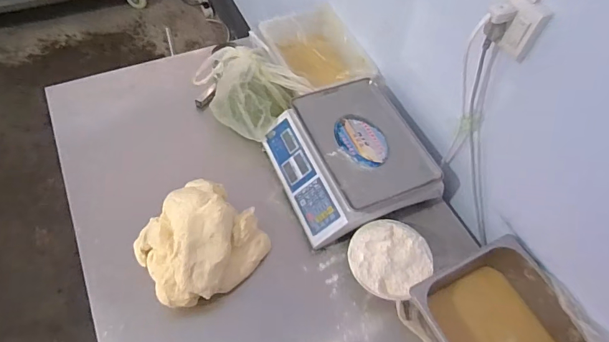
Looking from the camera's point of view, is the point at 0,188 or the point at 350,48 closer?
the point at 350,48

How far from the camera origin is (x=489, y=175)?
86.7 centimetres

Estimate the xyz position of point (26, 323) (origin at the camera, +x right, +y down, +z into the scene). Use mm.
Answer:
(-1022, 559, 1496)

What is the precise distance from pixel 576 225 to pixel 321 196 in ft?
1.56

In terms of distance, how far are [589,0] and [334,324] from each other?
0.68 meters

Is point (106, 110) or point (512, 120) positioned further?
point (106, 110)

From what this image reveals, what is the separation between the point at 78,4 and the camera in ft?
8.08

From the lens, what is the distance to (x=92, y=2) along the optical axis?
247.5cm

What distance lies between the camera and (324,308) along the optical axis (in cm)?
82.3

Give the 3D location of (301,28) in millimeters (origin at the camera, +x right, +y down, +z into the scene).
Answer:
(-8, -413, 1180)

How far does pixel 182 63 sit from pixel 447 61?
0.69 meters

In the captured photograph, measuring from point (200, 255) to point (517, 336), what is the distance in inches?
24.64

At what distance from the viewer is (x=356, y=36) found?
1163 millimetres

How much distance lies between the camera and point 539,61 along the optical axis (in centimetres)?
67.1

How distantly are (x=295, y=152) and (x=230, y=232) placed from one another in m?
0.26

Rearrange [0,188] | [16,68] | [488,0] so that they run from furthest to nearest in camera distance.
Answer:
[16,68] → [0,188] → [488,0]

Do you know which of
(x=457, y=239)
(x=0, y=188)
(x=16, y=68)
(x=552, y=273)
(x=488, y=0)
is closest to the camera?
(x=488, y=0)

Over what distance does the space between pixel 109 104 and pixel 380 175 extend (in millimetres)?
724

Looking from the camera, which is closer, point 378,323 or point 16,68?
point 378,323

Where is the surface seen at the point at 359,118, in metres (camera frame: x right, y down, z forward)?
(0.132, -0.126, 0.974)

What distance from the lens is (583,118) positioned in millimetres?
635

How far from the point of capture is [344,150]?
0.92 metres

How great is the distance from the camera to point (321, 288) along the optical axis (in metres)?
0.85
